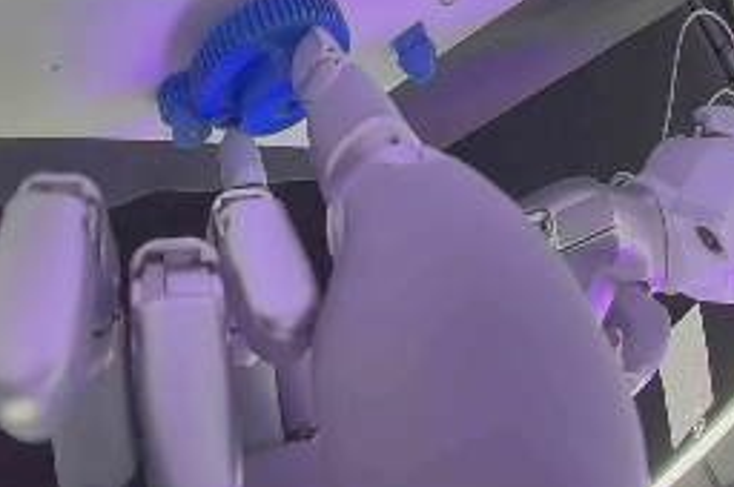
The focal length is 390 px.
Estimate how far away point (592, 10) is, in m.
0.303
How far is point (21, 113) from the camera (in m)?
0.108
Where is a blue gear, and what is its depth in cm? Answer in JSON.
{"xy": [239, 73], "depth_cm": 12.9}
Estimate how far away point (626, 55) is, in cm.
51.8
